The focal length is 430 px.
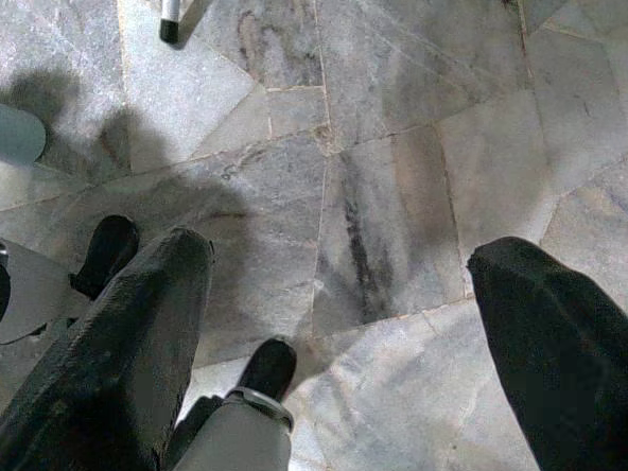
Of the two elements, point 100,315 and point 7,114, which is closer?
point 100,315

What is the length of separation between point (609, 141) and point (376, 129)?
1.165 ft

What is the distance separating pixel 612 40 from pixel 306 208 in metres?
0.531

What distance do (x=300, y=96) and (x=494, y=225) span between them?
0.353 m

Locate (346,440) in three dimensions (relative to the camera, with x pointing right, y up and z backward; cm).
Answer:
(4.7, -30.4, -64.2)

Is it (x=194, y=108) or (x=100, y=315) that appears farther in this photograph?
(x=194, y=108)

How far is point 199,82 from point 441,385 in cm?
58.3

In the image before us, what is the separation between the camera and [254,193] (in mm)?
655

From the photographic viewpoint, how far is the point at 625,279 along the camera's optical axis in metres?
0.664

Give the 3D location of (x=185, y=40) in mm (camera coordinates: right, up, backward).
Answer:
(-198, 298, -657)

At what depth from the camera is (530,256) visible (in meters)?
0.084

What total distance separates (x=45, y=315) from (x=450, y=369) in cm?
53.1

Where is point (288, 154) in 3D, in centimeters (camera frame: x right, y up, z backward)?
(-4.0, 12.3, -65.6)

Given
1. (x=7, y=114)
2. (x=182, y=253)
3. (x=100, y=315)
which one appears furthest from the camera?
(x=7, y=114)

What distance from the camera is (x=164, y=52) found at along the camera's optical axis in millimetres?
657

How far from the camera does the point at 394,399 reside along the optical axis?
64.3cm

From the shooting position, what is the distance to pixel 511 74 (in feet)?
2.180

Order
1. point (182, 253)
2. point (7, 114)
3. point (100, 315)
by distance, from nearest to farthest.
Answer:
1. point (100, 315)
2. point (182, 253)
3. point (7, 114)

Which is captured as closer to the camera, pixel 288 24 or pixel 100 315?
pixel 100 315

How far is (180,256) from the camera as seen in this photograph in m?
0.082

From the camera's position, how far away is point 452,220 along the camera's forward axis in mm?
658

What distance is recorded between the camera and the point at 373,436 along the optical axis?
642mm

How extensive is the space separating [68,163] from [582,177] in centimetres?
78.5
